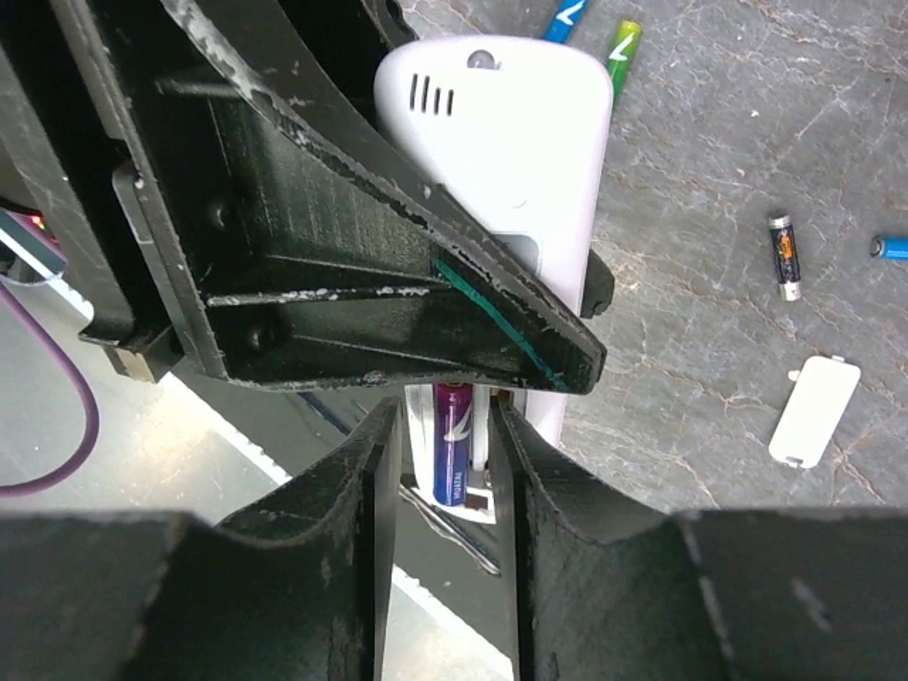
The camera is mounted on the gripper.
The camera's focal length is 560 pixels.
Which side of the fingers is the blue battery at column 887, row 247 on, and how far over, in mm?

208mm to the right.

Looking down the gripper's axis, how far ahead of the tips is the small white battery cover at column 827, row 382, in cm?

Roughly 8.3cm.

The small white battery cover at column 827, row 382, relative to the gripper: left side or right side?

Right.

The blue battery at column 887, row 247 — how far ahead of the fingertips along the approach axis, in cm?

Roughly 11.3cm.

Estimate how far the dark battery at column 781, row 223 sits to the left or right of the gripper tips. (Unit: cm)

16.0cm to the right.

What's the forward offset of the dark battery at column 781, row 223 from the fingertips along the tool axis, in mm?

Roughly 126mm.

